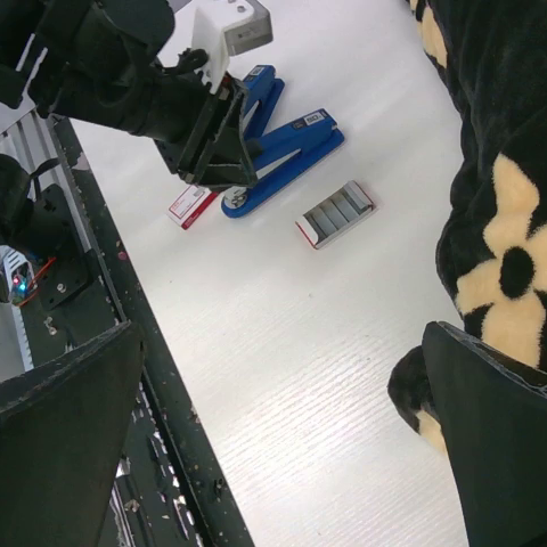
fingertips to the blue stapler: 0.386 metres
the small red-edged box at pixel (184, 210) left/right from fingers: left: 0.117 metres
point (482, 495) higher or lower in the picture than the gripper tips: lower
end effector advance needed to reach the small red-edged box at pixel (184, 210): 0.335 metres
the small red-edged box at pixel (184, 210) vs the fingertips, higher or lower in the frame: higher
